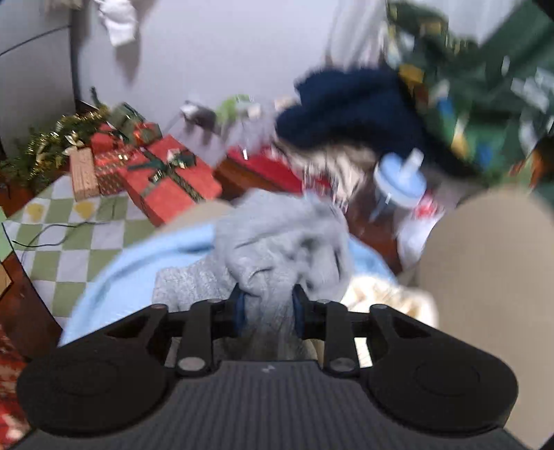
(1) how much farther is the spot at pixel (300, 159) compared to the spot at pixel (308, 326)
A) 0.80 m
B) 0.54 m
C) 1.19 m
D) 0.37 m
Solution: D) 0.37 m
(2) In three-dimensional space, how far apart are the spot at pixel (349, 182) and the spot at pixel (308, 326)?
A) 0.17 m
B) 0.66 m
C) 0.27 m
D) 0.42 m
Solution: D) 0.42 m
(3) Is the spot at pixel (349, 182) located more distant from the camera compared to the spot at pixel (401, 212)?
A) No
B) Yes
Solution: B) Yes
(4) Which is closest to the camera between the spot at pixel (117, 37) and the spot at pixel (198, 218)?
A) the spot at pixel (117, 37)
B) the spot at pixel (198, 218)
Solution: B) the spot at pixel (198, 218)
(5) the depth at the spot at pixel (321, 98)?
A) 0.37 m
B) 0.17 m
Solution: A) 0.37 m
